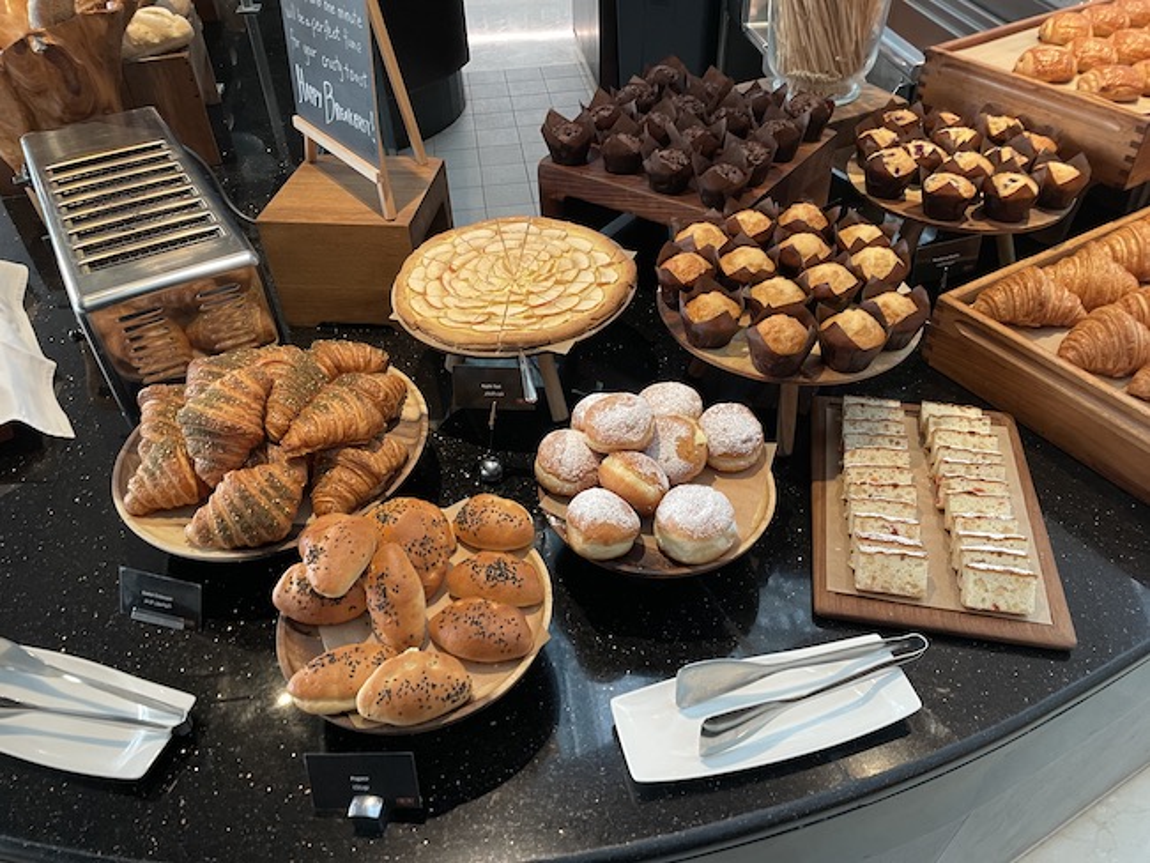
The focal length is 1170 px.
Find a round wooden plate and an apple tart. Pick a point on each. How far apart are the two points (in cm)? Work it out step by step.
Round wooden plate: pixel (179, 519), depth ≈ 119.6 cm
Apple tart: pixel (512, 283), depth ≈ 137.3 cm
Difference across the image ≈ 42.1 cm
Depth difference = 137.3 − 119.6 = 17.7 cm
Straight-line distance = √(difference across the image² + depth difference²) = √(42.1² + 17.7²) = 45.7 cm
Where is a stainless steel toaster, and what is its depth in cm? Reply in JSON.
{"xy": [145, 250], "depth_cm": 136.0}
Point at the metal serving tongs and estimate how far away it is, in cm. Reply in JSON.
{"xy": [770, 708], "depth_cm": 108.0}
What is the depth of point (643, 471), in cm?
116.9
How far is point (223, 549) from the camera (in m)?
1.159
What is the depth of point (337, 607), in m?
1.067
